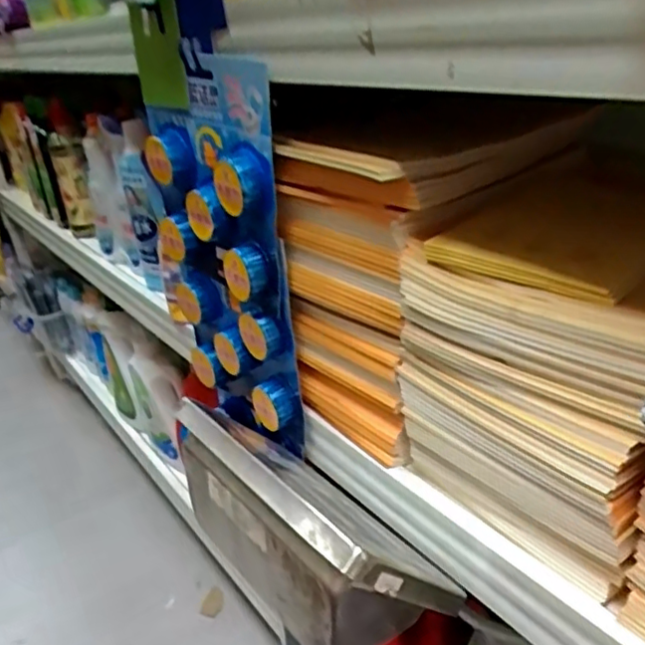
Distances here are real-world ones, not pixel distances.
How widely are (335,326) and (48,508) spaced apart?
4.250ft

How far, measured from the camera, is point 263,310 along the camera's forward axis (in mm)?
591

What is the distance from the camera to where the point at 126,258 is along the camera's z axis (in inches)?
43.23

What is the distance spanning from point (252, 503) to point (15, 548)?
1199mm

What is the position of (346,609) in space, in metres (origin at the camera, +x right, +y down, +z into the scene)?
(0.016, 0.185, 0.405)

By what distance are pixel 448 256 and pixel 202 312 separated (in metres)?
0.347

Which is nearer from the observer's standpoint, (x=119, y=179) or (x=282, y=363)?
(x=282, y=363)

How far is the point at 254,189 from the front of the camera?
0.523 m

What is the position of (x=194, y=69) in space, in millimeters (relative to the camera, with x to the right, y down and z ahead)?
(-113, -223, 556)

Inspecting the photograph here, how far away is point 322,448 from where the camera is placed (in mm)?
620

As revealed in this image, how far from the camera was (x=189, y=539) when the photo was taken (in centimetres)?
130.4

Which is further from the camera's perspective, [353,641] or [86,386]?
[86,386]

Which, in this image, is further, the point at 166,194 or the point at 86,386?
the point at 86,386

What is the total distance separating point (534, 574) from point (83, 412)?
1.659 m

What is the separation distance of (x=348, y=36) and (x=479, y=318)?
195 mm

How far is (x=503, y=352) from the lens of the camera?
1.344 ft

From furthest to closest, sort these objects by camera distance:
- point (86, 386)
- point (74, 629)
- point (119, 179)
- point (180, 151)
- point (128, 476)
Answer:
point (86, 386) → point (128, 476) → point (74, 629) → point (119, 179) → point (180, 151)

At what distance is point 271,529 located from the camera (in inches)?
16.75

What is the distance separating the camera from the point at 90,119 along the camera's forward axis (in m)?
1.062

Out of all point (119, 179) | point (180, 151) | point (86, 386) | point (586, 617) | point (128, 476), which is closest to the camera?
point (586, 617)

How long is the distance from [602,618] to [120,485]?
1322mm

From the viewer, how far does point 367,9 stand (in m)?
0.371

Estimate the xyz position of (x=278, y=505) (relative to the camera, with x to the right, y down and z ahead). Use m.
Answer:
(-0.029, 0.120, 0.415)
